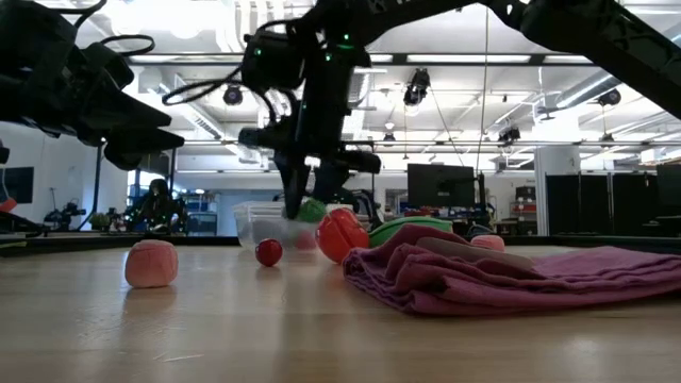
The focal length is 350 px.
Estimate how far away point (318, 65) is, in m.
0.406
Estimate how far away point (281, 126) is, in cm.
44.6
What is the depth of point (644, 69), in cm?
37.7
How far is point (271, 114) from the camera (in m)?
0.447
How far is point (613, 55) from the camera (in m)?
0.389
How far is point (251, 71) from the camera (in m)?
0.423
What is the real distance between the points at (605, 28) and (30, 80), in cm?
57.4
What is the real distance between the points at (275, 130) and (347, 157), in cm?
12.6
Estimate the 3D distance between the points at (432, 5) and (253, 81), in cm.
23.7
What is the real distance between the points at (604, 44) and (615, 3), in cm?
4.2
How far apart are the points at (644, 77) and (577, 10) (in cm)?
10.8
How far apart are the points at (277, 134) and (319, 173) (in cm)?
10.7
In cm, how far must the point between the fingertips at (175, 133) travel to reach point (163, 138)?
3.2
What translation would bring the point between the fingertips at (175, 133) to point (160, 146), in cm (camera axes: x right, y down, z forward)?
-2.7, 1.3, 1.8
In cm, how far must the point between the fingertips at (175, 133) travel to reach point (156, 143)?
3.8
